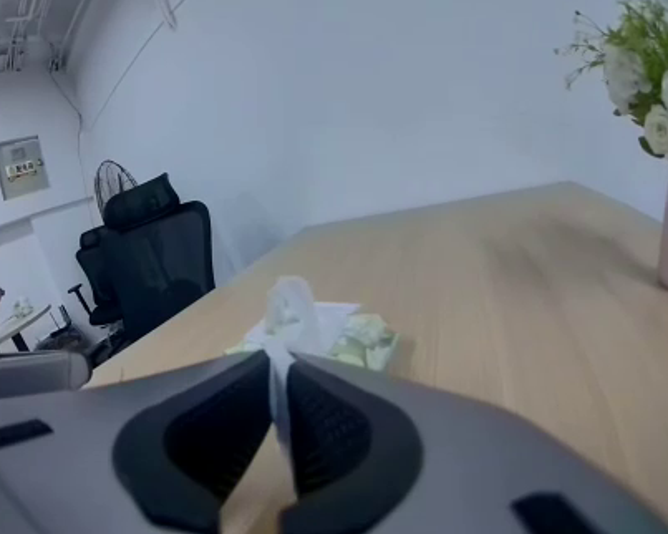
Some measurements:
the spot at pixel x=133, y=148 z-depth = 1.301 metres
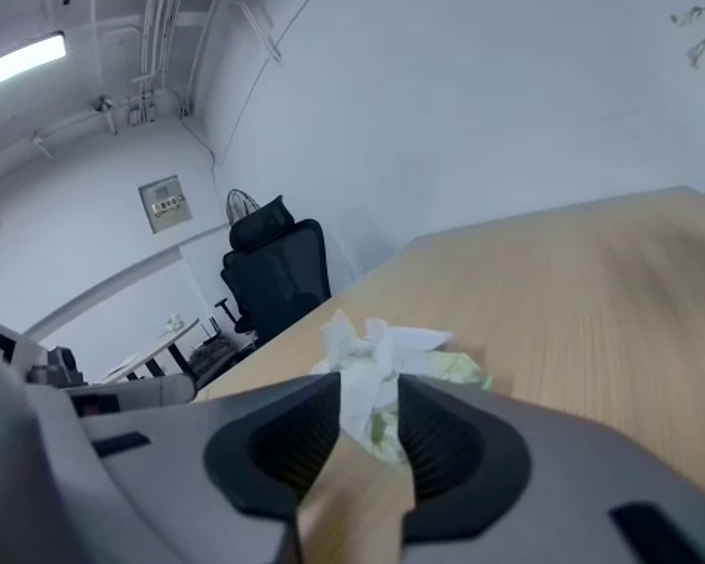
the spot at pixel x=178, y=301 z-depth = 2.182 metres
